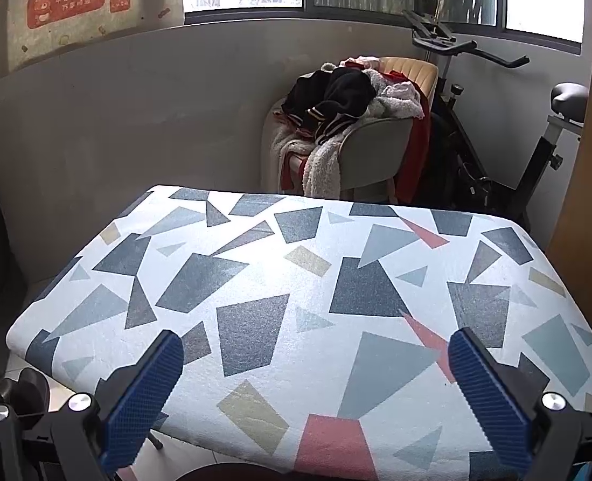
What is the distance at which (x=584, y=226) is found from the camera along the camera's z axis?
54.0 centimetres

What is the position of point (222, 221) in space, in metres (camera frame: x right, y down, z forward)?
(-0.159, -0.042, 0.705)

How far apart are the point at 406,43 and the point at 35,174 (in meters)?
1.93

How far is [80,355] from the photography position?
1.283ft

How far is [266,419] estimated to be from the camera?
1.075 ft

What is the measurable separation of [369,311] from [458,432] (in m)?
0.22

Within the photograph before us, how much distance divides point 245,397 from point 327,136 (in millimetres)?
957

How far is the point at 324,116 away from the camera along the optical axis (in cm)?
108.5

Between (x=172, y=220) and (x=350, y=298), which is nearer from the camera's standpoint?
(x=350, y=298)

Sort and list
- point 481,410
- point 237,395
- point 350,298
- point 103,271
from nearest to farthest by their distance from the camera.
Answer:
point 481,410 < point 237,395 < point 350,298 < point 103,271

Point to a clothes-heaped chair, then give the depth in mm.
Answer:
[360,133], 998 mm

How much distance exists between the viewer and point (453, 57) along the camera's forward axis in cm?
136.0

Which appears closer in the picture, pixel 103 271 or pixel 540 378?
pixel 540 378

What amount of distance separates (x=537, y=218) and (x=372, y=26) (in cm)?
119.2

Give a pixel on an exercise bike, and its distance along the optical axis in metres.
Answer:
[536, 165], 0.899 metres

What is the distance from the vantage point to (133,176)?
133.7 cm

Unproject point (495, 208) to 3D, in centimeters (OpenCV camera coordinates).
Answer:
(73.6, -12.1, 106.7)

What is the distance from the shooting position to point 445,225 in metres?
0.66

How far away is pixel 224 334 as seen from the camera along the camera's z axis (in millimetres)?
436
